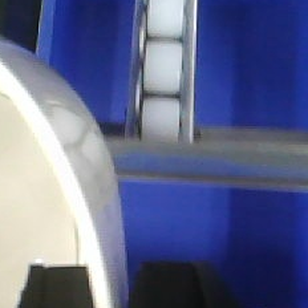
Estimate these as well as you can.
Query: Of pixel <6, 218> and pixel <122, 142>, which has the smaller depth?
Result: pixel <6, 218>
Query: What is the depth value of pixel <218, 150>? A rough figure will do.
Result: 40 centimetres
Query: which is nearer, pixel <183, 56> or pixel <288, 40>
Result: pixel <183, 56>
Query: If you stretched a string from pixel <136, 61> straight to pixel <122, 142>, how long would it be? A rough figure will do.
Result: 6 centimetres
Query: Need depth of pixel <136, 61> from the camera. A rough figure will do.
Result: 43 centimetres
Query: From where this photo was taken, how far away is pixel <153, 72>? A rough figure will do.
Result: 39 centimetres
